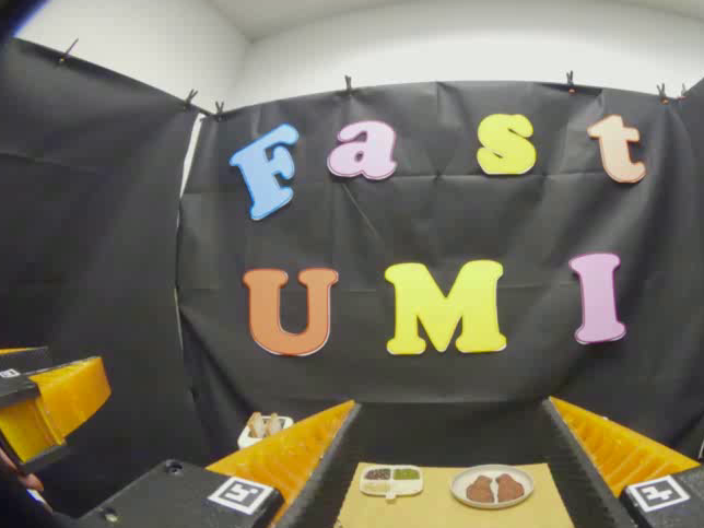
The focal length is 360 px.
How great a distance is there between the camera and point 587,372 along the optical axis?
0.83 metres

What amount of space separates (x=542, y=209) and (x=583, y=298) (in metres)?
0.35

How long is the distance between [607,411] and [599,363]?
7.42 inches

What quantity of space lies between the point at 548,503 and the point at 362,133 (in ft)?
4.43

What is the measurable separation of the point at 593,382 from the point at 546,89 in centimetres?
121.5

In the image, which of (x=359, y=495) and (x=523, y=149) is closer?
(x=359, y=495)

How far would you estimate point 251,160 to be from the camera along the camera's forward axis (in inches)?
43.85

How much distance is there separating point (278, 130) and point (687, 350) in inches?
63.58

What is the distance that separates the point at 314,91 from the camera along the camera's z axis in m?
1.23

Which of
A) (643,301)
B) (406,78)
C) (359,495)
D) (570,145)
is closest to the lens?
(359,495)

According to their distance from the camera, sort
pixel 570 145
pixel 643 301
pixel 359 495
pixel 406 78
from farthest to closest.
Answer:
pixel 406 78, pixel 570 145, pixel 643 301, pixel 359 495

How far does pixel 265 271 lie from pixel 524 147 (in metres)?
0.96

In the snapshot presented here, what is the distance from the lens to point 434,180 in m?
1.07

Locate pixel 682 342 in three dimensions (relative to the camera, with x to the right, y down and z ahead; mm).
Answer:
(1007, 290, 698)

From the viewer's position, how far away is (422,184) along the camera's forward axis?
3.530 feet

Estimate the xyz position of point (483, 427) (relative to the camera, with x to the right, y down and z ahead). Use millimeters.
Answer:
(369, 571, 899)

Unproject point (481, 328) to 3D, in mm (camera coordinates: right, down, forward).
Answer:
(379, 221, 972)

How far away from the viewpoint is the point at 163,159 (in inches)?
42.44

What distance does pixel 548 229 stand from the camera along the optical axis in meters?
0.96

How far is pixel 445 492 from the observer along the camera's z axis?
0.68m

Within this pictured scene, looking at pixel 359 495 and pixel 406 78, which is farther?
pixel 406 78

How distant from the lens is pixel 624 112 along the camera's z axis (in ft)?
3.00

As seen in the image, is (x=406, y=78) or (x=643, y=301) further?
(x=406, y=78)
